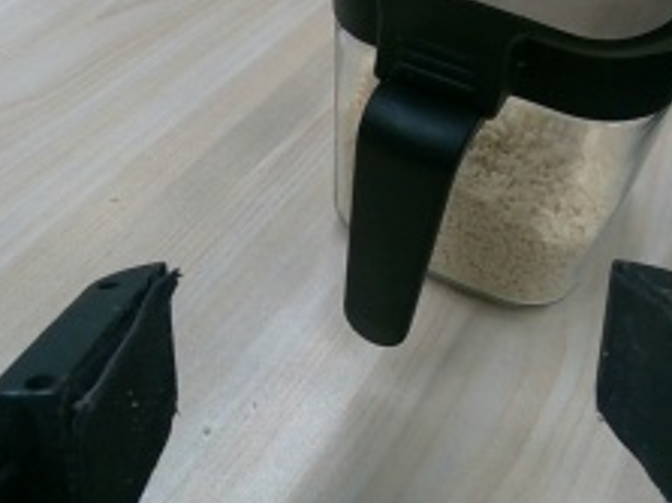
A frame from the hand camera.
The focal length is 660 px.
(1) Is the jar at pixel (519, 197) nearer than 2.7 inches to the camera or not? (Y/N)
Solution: N.
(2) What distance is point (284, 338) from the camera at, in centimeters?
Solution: 16.9
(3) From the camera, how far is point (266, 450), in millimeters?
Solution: 151
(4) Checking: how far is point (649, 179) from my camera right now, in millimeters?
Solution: 206
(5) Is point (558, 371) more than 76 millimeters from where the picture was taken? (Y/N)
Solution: Y.
